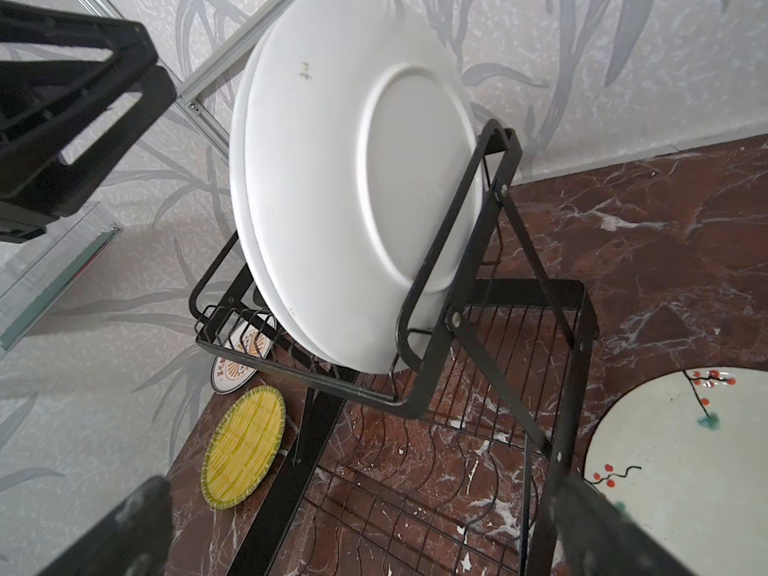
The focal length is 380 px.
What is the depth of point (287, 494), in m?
0.467
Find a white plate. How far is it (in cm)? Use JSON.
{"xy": [360, 139], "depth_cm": 17.2}
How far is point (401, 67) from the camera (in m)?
0.190
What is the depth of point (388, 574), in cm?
38.9
